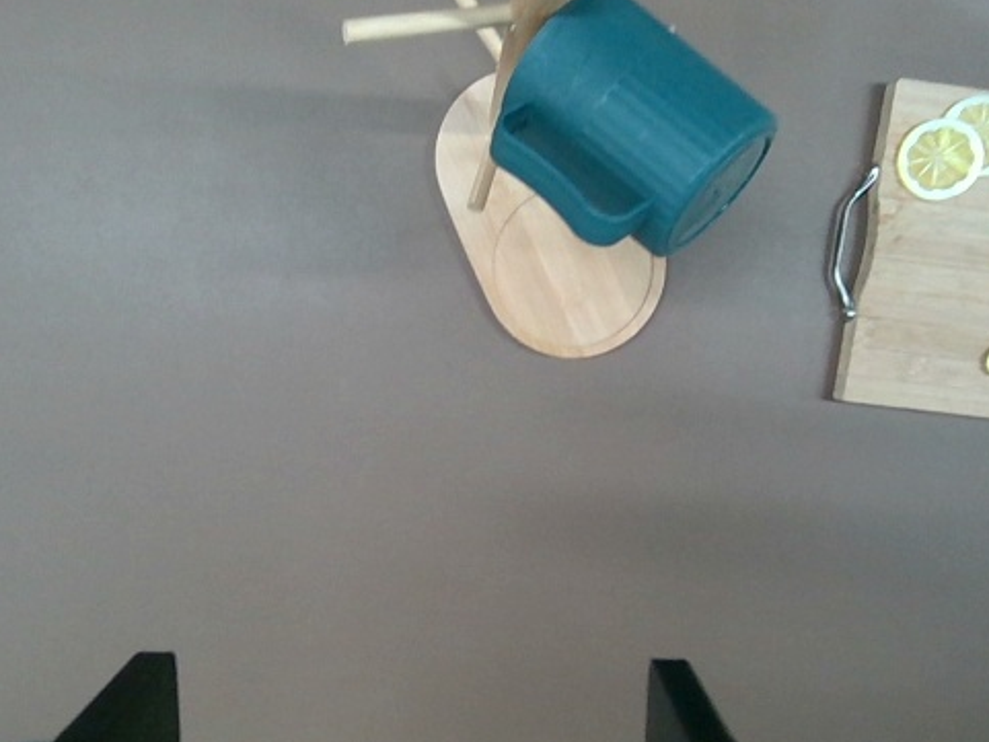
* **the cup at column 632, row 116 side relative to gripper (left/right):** right
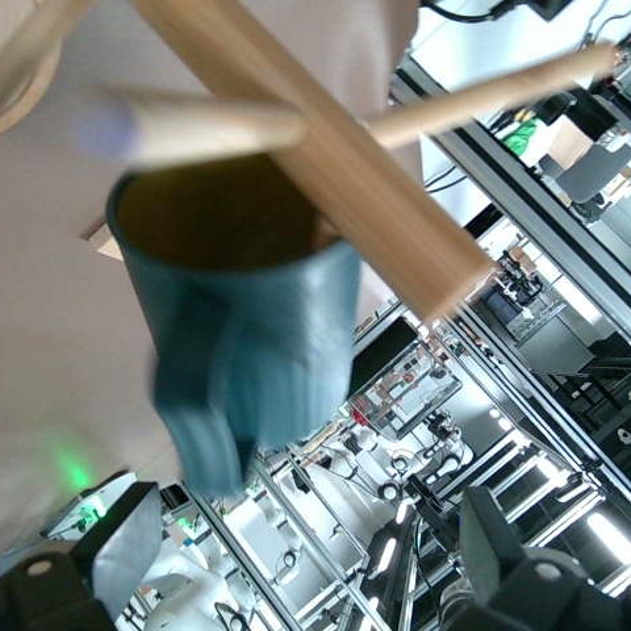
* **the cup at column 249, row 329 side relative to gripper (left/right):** left
